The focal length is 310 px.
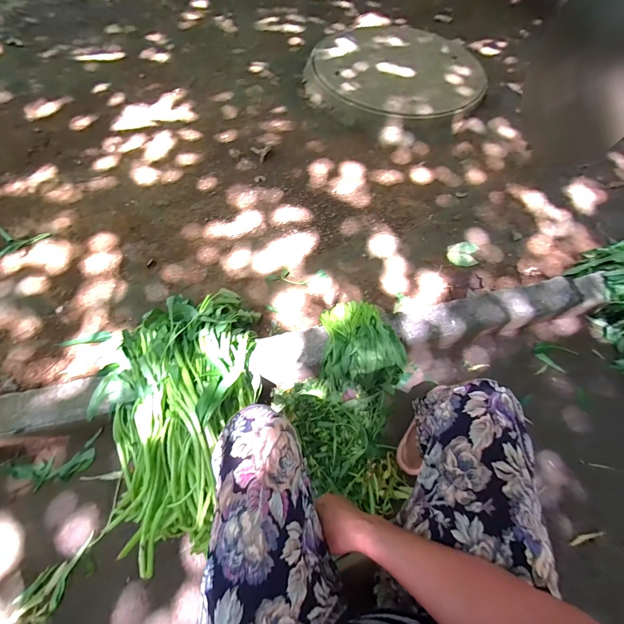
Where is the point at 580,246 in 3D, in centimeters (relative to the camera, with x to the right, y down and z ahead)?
(85.6, -20.8, 99.8)

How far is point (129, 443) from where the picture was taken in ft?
2.14

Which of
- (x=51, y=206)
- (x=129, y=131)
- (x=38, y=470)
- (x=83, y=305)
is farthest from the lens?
(x=129, y=131)

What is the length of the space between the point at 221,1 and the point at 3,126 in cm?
139.4

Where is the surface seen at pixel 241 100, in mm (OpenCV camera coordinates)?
(-313, -941, 1391)

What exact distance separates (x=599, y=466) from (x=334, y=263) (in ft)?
2.77

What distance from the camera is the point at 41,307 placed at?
0.90 meters

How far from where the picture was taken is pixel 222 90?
1.41 meters

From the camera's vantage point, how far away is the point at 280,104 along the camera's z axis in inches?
53.61

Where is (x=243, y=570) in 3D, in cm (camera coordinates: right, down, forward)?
(-6.9, 25.9, 31.4)

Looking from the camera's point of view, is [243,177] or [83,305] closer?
[83,305]

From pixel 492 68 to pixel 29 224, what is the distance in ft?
6.94

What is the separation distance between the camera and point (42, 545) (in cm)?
67.3

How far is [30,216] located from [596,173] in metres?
2.01

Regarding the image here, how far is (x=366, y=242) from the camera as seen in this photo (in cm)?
103.4

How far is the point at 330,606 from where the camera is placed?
1.110 feet

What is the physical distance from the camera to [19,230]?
1018 mm

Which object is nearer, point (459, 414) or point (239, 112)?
point (459, 414)

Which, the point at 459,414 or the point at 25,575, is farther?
the point at 25,575

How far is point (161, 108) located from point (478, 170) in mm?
1330

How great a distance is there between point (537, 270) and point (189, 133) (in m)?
1.36

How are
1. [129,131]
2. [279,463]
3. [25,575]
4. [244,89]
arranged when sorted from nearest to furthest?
1. [279,463]
2. [25,575]
3. [129,131]
4. [244,89]

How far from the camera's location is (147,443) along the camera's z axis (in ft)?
1.88
